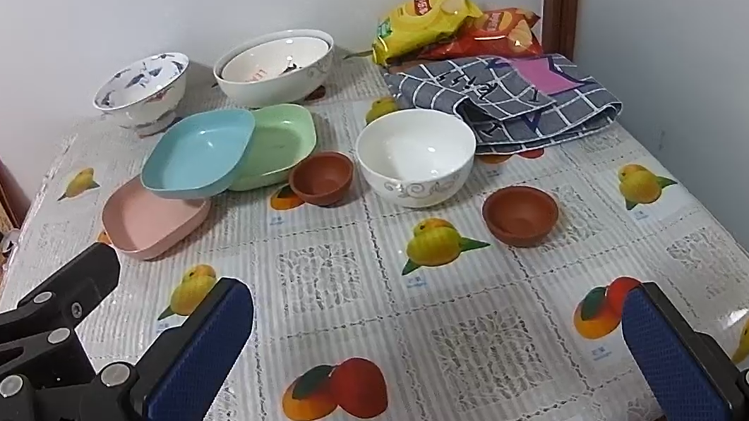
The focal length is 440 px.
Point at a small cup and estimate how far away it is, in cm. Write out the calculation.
Position in the image: (521, 215)
Edge pixels: (483, 216), (558, 216)
Apparent span = 558 − 483 = 75 px
True span ≈ 7.3 cm
Distance = focal length × true span / apparent span = 440 × 7.3 / 75 = 42.8 cm
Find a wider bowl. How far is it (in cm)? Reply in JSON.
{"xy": [278, 82], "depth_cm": 56.8}
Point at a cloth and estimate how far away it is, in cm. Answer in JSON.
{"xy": [521, 104], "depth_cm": 55.6}
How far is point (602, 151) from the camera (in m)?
0.520
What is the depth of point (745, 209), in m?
0.494
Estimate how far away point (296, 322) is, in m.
0.345
